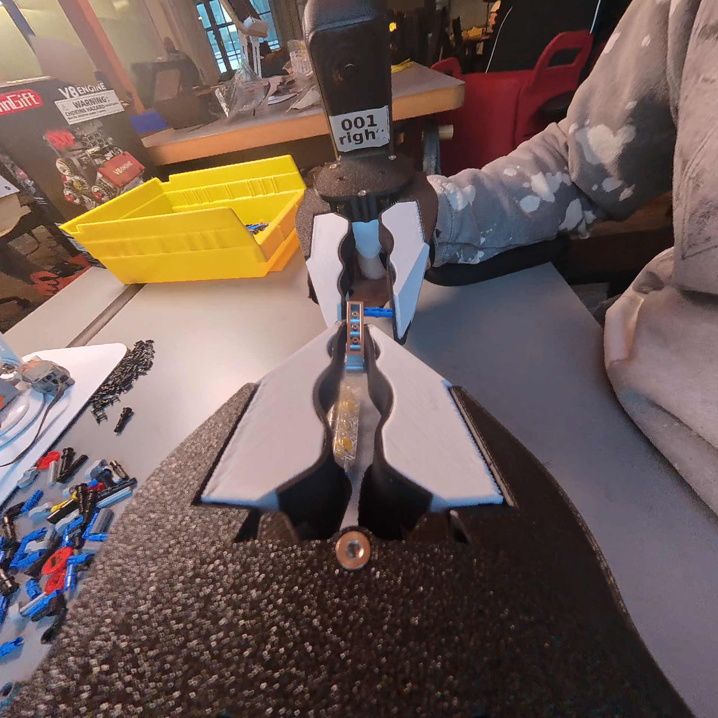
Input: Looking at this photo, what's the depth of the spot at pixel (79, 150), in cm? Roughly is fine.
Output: 49 centimeters
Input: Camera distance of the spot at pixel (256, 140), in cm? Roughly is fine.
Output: 57 centimeters
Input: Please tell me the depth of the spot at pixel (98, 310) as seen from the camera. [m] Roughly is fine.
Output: 0.45 meters
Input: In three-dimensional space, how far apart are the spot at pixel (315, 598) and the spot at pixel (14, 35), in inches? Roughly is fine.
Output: 203 inches
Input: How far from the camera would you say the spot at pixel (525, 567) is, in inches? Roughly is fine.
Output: 2 inches
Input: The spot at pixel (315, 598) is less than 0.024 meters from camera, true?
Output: no
